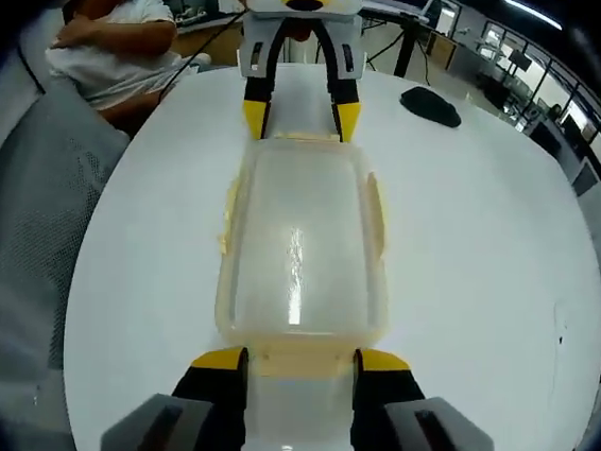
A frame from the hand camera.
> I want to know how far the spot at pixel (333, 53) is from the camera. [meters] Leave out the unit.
0.144
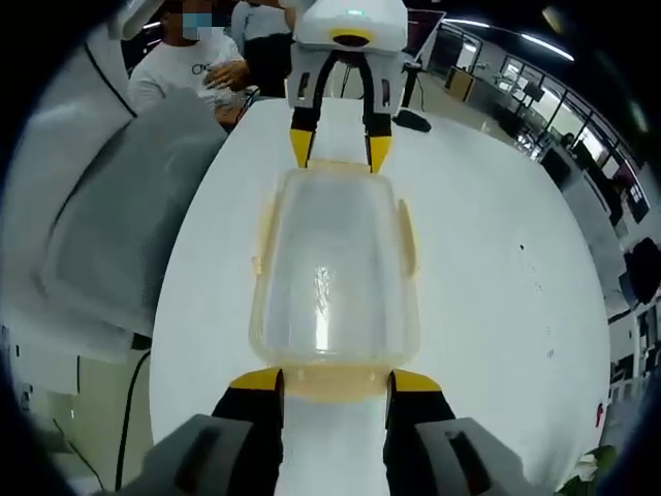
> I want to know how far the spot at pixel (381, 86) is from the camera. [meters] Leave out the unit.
0.134
